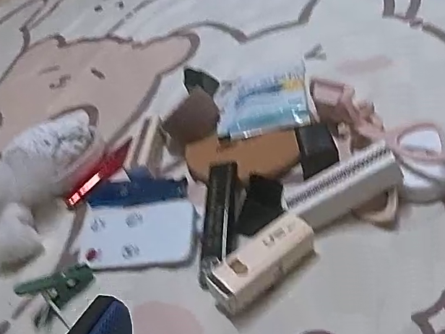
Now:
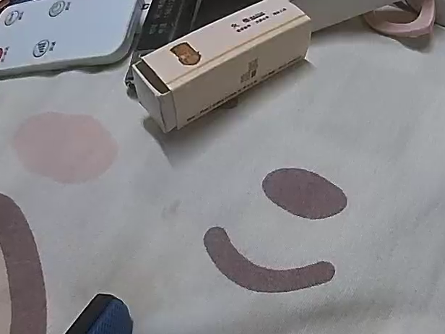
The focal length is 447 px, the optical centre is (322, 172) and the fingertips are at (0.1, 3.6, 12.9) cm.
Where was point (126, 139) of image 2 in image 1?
[206, 319]
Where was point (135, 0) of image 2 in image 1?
[191, 215]
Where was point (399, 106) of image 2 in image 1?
[377, 277]
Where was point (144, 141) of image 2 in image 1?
[219, 318]
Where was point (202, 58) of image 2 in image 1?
[249, 269]
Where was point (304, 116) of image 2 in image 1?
[317, 295]
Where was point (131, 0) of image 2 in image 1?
[189, 215]
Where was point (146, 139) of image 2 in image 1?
[219, 317]
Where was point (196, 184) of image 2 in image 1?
out of view
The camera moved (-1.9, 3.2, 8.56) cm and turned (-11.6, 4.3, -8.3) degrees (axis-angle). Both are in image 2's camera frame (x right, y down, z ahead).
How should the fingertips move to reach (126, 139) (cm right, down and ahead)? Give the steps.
Match in image 1: (206, 319)
Lens distortion: too large to triangulate
Depth ≈ 13.5 cm
Right of the camera ≈ -6.4 cm
Down from the camera ≈ -1.1 cm
Offset = (right, down, depth) - fingertips = (-6.4, -1.1, 13.5) - (0.1, 3.6, 12.9) = (-6.5, -4.7, 0.6) cm
Between the fingers? no
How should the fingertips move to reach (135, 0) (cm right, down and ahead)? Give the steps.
Match in image 1: (191, 215)
Lens distortion: too large to triangulate
Depth ≈ 16.1 cm
Right of the camera ≈ -7.6 cm
Down from the camera ≈ -7.0 cm
Offset = (right, down, depth) - fingertips = (-7.6, -7.0, 16.1) - (0.1, 3.6, 12.9) = (-7.7, -10.6, 3.2) cm
Between the fingers? no
